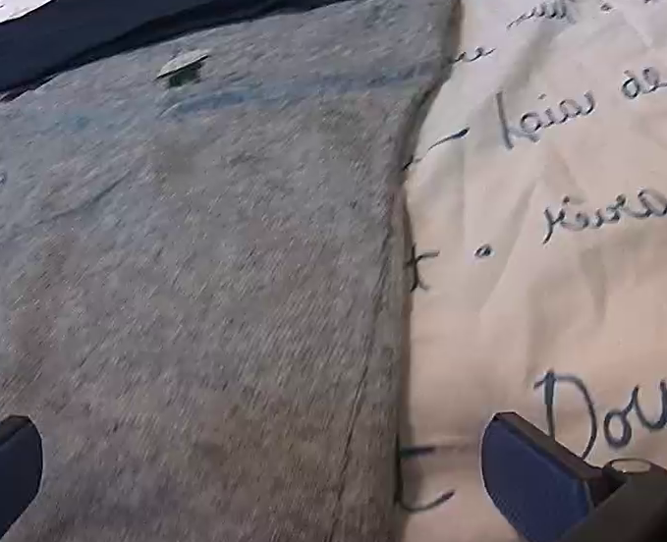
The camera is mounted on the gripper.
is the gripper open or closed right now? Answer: The gripper is open.
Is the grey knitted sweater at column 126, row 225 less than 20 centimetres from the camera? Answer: No
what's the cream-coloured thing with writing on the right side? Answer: It looks like a wrinkled piece of cloth with handwriting on it.
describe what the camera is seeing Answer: A grey fabric item lies over a cream cloth with dark handwriting on it, with some dark navy material along the top left and two gripper fingertips at the bottom edge.
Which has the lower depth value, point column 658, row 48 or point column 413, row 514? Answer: Point column 413, row 514
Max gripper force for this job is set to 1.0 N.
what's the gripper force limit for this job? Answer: The gripper force limit is 1.0 N.
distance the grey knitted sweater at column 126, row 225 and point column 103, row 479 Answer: 11.5 centimetres
